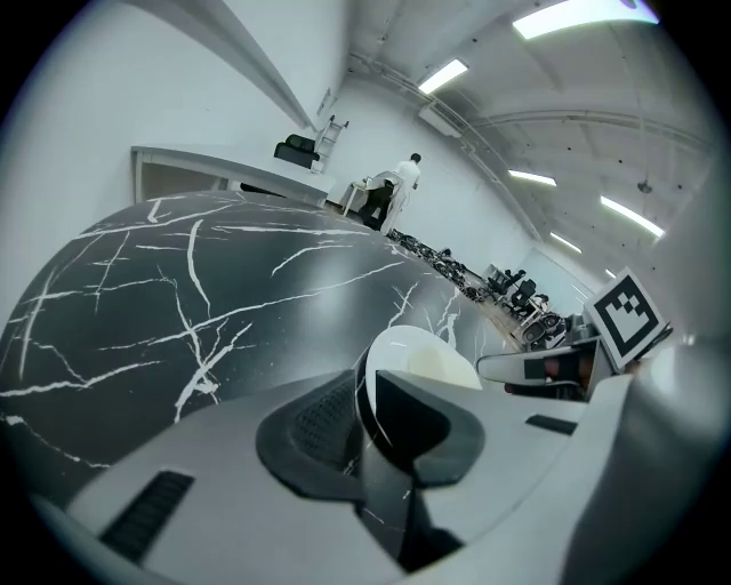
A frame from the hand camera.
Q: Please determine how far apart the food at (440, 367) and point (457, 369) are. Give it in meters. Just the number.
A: 0.02
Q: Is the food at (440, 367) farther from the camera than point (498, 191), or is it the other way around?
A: point (498, 191)
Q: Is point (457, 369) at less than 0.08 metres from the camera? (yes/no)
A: No.
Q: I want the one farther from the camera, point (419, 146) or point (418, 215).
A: point (418, 215)
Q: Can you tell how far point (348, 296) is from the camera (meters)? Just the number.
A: 0.21
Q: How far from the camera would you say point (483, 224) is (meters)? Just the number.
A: 4.37
